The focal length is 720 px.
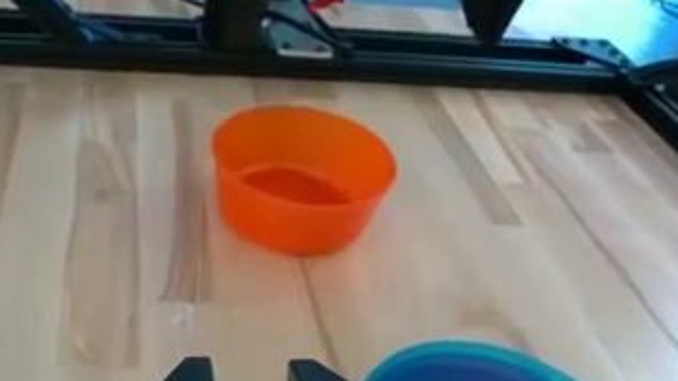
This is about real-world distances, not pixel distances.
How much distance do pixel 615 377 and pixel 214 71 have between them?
1.293ft

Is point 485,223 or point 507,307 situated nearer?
point 507,307

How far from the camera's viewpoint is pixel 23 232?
414mm

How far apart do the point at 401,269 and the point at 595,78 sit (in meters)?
0.37

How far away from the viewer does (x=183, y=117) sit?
0.56 meters

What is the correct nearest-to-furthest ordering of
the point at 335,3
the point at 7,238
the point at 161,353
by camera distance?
the point at 161,353 < the point at 7,238 < the point at 335,3

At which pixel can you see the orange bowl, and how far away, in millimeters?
(304, 175), 530 millimeters

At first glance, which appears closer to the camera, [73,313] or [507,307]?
[73,313]

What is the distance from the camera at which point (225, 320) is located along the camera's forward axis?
15.32 inches

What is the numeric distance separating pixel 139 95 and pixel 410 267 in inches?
10.63

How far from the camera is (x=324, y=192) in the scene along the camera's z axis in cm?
51.5

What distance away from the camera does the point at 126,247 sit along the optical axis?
1.385 ft

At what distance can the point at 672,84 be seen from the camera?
0.75 metres

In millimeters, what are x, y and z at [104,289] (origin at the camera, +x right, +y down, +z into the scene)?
(-132, 55, 389)

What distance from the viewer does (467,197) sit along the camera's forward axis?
54.8cm

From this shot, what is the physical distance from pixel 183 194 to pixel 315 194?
9.3 cm

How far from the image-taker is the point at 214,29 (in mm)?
630

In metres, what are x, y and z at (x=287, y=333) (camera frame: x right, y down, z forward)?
(-0.029, 0.078, 0.391)
